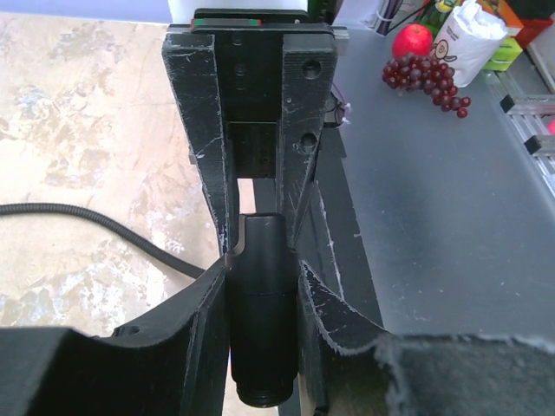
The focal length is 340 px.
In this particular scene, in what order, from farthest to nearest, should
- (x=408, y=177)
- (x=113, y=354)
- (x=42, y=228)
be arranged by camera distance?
(x=408, y=177)
(x=42, y=228)
(x=113, y=354)

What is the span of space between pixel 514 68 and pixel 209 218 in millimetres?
804

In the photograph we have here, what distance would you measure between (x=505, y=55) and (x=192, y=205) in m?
0.74

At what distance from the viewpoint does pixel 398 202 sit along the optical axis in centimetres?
54.5

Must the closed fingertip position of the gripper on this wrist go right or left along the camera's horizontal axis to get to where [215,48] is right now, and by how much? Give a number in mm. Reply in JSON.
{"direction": "left", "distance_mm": 20}

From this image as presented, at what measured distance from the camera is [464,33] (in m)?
0.63

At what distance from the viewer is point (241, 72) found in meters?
0.15

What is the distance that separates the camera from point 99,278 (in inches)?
16.52

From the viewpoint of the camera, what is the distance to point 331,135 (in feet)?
1.95

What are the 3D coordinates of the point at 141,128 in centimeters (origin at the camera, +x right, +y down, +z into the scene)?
(-22.9, -13.3, 54.4)

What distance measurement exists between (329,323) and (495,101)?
82.5 cm

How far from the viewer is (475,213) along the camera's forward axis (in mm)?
559

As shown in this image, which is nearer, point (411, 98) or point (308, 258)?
point (308, 258)

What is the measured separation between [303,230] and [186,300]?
0.40 metres

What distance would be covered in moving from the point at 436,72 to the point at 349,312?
0.68 meters

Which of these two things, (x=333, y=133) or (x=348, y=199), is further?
(x=333, y=133)

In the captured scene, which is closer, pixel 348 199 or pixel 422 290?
pixel 422 290

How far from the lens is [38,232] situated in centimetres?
43.5

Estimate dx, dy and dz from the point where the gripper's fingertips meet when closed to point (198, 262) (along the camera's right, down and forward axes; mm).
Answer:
(-105, 44, 303)

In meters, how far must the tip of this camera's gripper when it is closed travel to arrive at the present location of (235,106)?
0.08

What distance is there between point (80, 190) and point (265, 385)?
470 millimetres

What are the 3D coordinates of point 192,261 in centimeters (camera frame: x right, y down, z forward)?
(-12.1, 6.7, 45.0)

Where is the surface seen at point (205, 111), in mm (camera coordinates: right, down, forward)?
(-34, -44, 148)

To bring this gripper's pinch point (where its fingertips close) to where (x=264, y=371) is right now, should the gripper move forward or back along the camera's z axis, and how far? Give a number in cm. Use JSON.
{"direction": "back", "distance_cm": 4.2}

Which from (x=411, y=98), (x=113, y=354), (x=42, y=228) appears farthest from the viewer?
(x=411, y=98)

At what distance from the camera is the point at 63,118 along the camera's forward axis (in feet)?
1.74

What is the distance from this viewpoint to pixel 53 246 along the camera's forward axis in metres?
0.43
